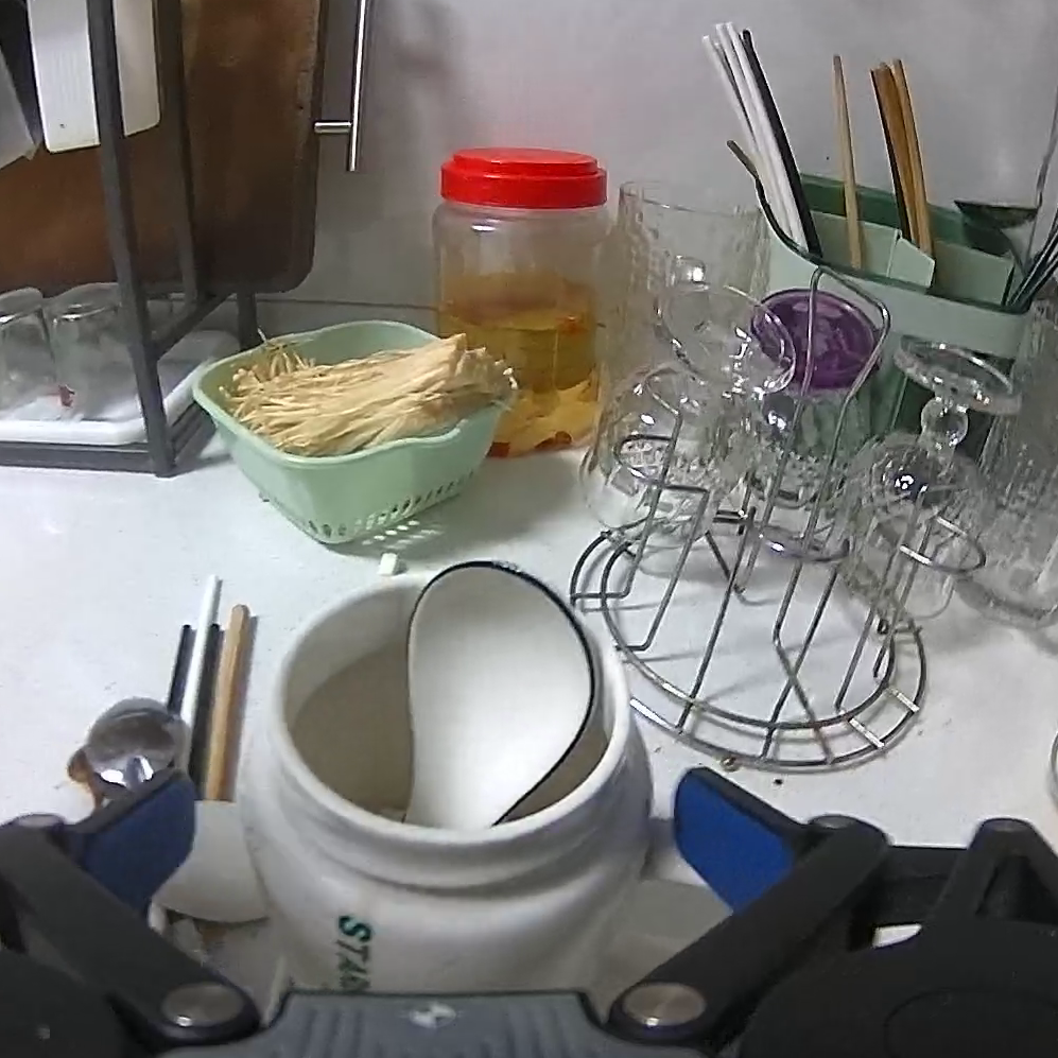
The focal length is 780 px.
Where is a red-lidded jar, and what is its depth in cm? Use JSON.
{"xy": [520, 218], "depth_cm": 37.2}
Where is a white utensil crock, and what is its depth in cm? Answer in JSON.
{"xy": [379, 903], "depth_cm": 12.2}
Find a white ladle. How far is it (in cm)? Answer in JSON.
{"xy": [497, 654], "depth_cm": 15.0}
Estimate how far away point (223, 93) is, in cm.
38.5
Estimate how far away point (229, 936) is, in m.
0.220
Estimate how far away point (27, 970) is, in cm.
5.4
